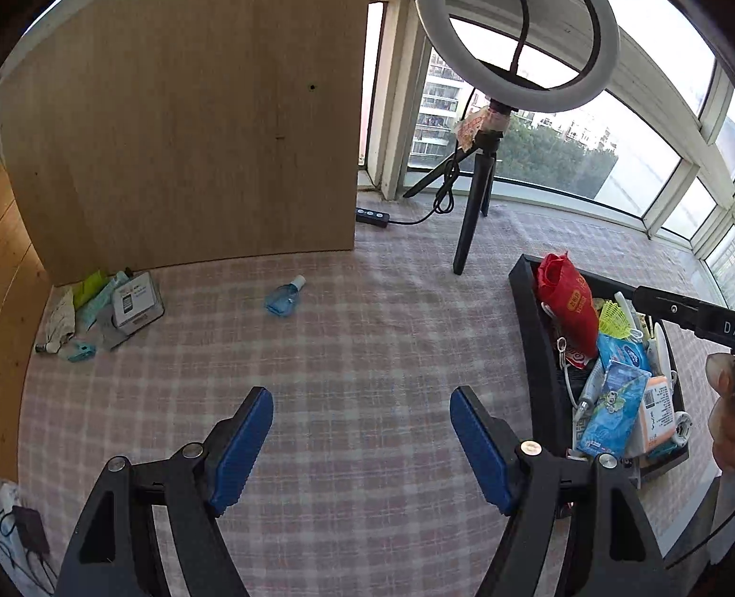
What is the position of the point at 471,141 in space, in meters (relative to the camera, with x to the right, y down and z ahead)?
(0.116, -0.177, 0.279)

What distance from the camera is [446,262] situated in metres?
0.371

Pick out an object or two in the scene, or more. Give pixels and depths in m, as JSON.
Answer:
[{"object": "black tripod", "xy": [475, 204], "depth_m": 0.310}, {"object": "small blue bottle", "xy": [283, 298], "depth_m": 0.307}, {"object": "upright wooden board", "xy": [186, 133], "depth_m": 0.221}, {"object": "black tray", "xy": [532, 321], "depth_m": 0.289}, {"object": "box", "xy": [136, 300], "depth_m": 0.271}]

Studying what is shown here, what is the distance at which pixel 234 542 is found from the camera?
0.177 m

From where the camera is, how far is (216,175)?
0.270 m

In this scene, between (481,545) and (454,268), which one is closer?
(481,545)

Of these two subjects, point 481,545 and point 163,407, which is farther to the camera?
point 163,407

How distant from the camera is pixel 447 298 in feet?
1.120

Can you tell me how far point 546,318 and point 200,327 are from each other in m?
0.386

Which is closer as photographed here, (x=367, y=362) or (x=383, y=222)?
(x=367, y=362)

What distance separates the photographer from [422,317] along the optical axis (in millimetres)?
329

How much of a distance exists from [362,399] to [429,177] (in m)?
0.293

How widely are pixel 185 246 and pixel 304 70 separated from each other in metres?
0.252

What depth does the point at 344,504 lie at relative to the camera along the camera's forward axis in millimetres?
215

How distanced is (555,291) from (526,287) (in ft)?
0.166

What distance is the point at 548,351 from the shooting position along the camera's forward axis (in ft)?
0.833

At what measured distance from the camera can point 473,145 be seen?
0.283 m

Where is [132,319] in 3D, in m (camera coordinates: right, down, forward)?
(-0.279, 0.022, 0.262)
